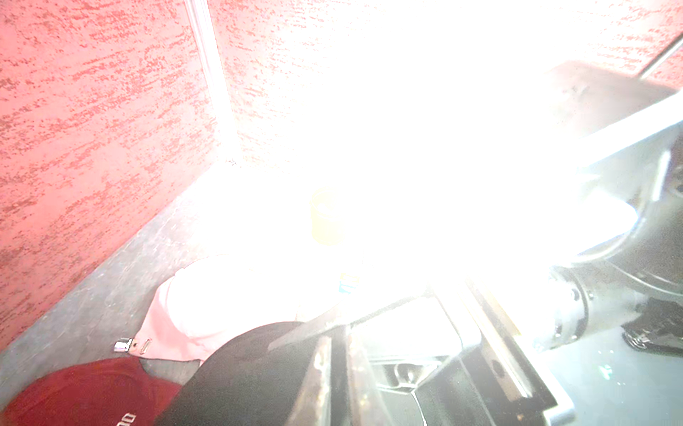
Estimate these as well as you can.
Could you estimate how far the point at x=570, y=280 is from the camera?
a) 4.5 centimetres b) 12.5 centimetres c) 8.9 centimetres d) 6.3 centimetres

b) 12.5 centimetres

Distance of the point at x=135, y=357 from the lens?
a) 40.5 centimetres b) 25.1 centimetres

a) 40.5 centimetres

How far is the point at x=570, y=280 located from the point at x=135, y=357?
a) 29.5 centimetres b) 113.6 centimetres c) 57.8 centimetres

c) 57.8 centimetres

